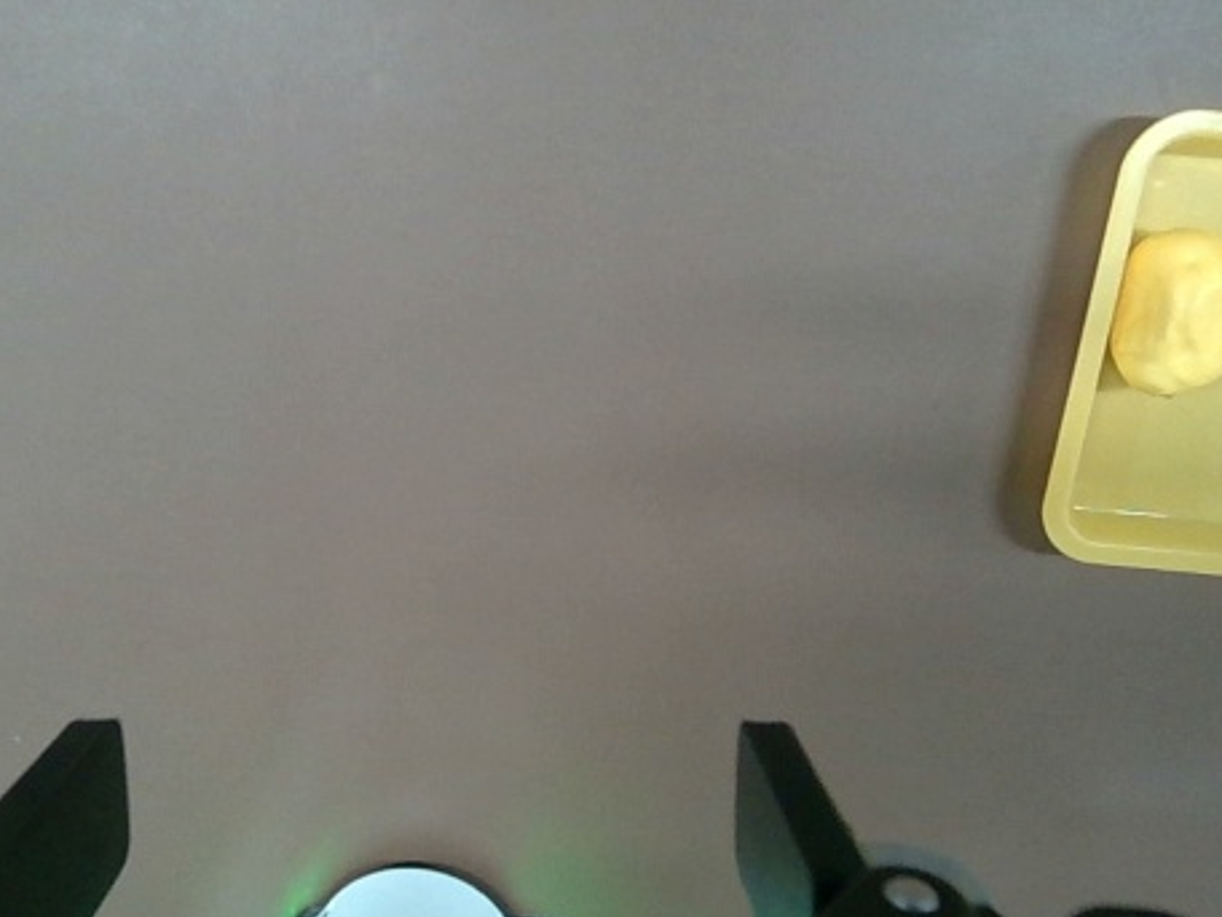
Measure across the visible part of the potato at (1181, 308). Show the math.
Physical size ≈ 9.0 cm
Endpoints: (1160, 394), (1200, 233)
Apparent size = √((1200 − 1160)² + (394 − 233)²) = 166 px
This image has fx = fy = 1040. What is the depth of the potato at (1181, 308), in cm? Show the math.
Depth = focal length × physical size ÷ apparent size = 1040 × 9.0 ÷ 166 = 56.4 cm
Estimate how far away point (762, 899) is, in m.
0.14
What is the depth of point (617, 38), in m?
0.58
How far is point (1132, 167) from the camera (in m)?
0.56
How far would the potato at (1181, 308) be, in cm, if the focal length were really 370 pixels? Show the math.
Depth = focal length × physical size ÷ apparent size = 370 × 9.0 ÷ 166 = 20.1 cm
